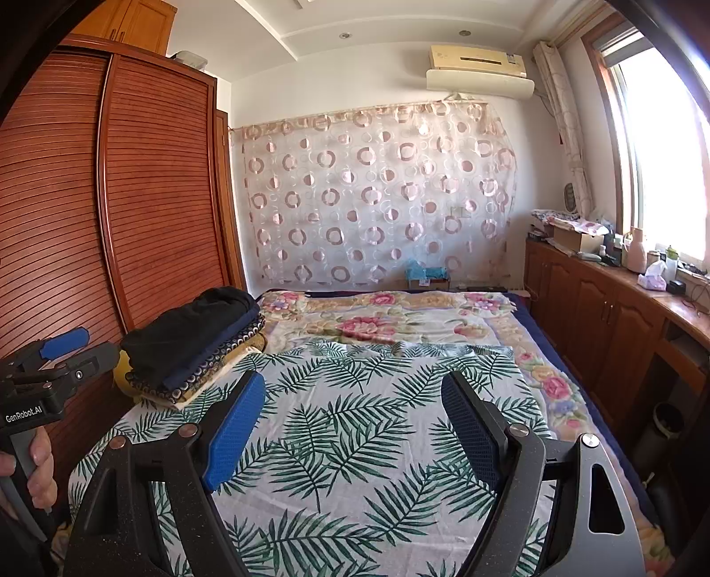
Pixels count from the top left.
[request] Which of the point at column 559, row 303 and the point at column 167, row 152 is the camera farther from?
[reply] the point at column 559, row 303
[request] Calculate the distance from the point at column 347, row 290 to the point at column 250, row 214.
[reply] 1.04m
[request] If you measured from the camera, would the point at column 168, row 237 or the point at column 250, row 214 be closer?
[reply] the point at column 168, row 237
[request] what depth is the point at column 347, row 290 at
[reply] 2.26m
